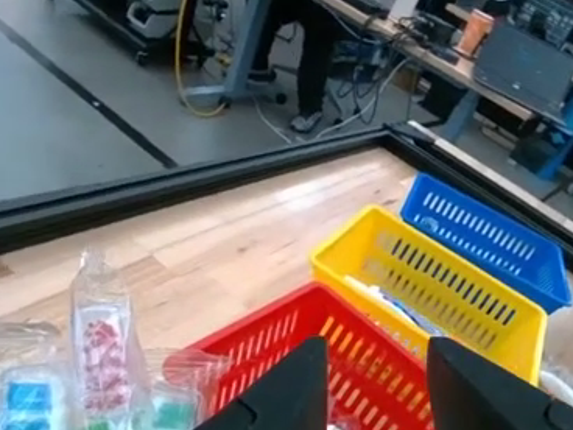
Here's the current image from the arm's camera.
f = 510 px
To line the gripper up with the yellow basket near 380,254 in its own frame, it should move 3 cm to the right and 6 cm down.
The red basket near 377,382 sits 17 cm from the gripper's fingertips.
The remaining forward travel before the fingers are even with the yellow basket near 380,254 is 28 cm.
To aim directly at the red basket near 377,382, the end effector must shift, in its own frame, down.
